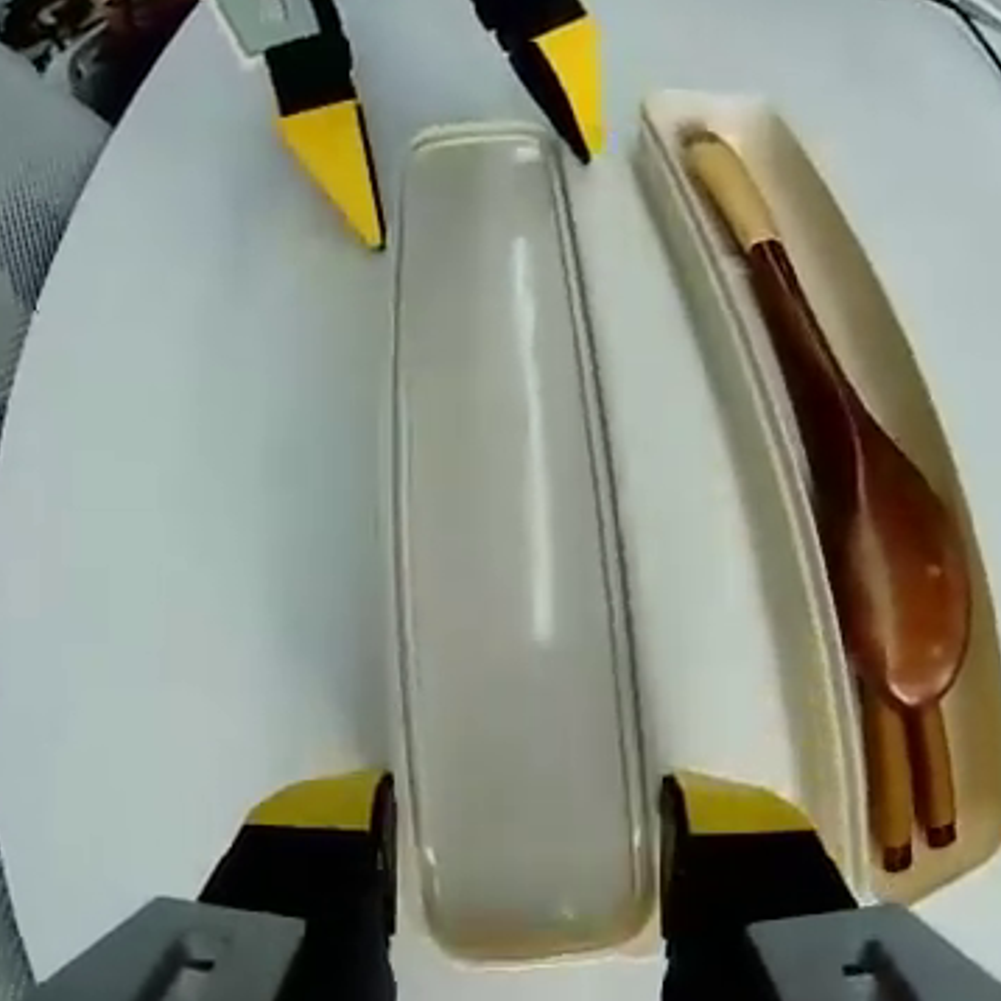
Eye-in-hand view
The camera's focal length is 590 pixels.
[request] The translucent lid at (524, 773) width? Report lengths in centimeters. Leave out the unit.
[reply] 5.0
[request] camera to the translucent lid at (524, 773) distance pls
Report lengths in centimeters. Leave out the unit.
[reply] 11.9
